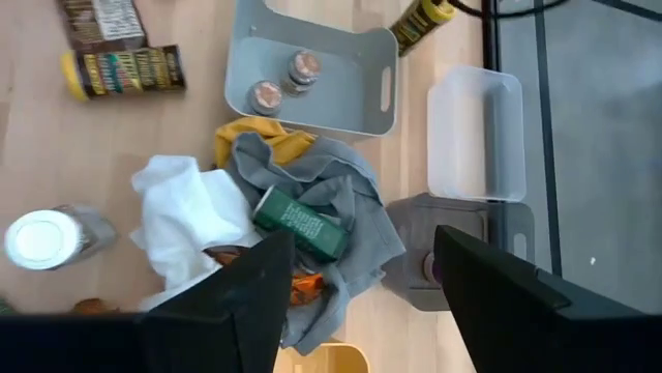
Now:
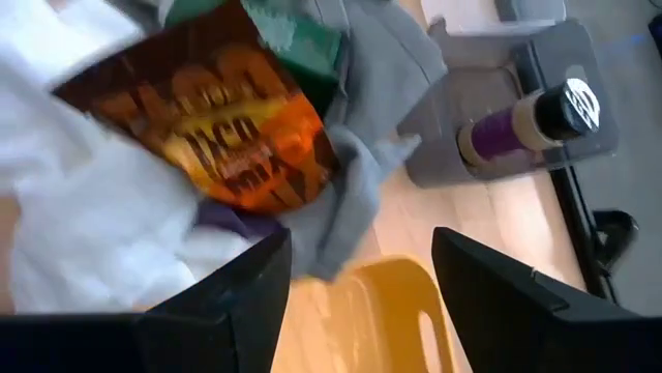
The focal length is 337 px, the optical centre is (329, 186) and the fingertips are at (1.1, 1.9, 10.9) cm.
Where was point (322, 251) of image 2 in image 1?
[304, 335]
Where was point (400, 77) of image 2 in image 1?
[375, 250]
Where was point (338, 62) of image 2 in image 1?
[340, 244]
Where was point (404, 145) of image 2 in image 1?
[374, 277]
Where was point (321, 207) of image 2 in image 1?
[310, 310]
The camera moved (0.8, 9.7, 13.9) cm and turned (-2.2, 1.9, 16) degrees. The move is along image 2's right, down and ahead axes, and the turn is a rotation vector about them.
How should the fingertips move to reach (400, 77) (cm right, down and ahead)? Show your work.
Same point in image 1: (375, 250)
Lens distortion: small
With the camera's turn undone = (375, 250) rotated by (2.2, -1.9, -16) degrees = (377, 223)
Shift in y = 223 - 77 = 146 px
Pixels from centre = 223 - 186 = 37 px
Depth = (focal length * move down - pixels from centre * move ahead) / shift = (337 * 9.7 - 37 * 13.9) / 146 = (3268.9 - 514.3) / 146 = 2754.6 / 146 = 18.9 cm
Right of the camera = (x - centre x) * depth / focal length = (400 - 329) * 18.9 / 337 = 4.0 cm
Down from the camera = (y - centre y) * depth / focal length = (77 - 186) * 18.9 / 337 = -6.1 cm
From the fingertips = (right, down, depth) - fingertips = (4.0, -6.1, 18.9) - (1.1, 1.9, 10.9) = (2.9, -8.0, 8.0) cm
Between the fingers? no
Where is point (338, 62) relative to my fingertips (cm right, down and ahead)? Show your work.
Same point in image 1: (340, 244)
Lens distortion: small
With the camera's turn undone = (340, 244) rotated by (2.2, -1.9, -16) degrees = (343, 227)
Shift in y = 227 - 62 = 165 px
Pixels from centre = 227 - 186 = 41 px
Depth = (focal length * move down - pixels from centre * move ahead) / shift = (337 * 9.7 - 41 * 13.9) / 165 = (3268.9 - 569.9) / 165 = 2699 / 165 = 16.4 cm
Right of the camera = (x - centre x) * depth / focal length = (338 - 329) * 16.4 / 337 = 0.4 cm
Down from the camera = (y - centre y) * depth / focal length = (62 - 186) * 16.4 / 337 = -6.0 cm
From the fingertips = (right, down, depth) - fingertips = (0.4, -6.0, 16.4) - (1.1, 1.9, 10.9) = (-0.7, -7.9, 5.5) cm
Between the fingers? no
